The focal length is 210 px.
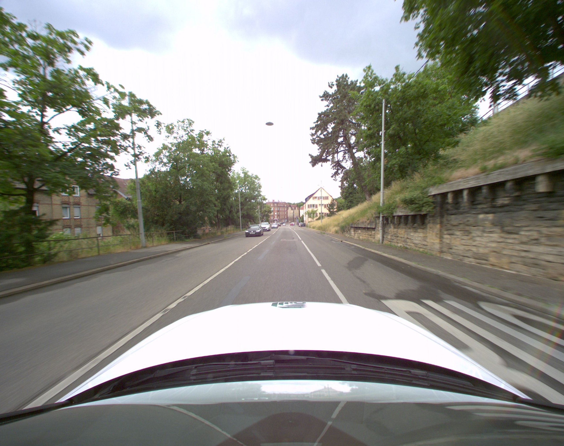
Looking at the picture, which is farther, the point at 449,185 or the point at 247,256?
the point at 247,256

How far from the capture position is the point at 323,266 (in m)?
7.19

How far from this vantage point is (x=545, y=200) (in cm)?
491

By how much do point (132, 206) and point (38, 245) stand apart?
8845 mm

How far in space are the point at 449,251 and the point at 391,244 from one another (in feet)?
13.8

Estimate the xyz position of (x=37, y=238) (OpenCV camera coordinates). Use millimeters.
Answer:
(-9000, 612, 7656)

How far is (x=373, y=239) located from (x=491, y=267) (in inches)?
326

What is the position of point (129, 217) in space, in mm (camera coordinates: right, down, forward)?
(-12430, -375, 16797)

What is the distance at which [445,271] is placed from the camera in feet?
19.8

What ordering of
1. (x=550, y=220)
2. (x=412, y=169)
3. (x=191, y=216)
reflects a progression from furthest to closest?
(x=191, y=216)
(x=412, y=169)
(x=550, y=220)

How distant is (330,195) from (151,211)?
61829 millimetres

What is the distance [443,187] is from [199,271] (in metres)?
9.03

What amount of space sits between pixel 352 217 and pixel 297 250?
34.1 ft

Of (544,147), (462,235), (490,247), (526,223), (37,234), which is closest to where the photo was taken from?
(544,147)

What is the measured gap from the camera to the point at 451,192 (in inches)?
294

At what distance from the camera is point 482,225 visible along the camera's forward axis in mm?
6509

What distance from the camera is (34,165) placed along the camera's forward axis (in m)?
7.99

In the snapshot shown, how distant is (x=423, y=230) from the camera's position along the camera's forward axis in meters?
9.37

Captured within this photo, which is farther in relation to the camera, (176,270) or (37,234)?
(37,234)

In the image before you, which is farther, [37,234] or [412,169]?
[412,169]

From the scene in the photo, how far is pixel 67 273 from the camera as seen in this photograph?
6.71 m

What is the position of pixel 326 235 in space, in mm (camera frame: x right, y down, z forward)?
(4709, 1532, 24271)

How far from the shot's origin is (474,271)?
5825 mm
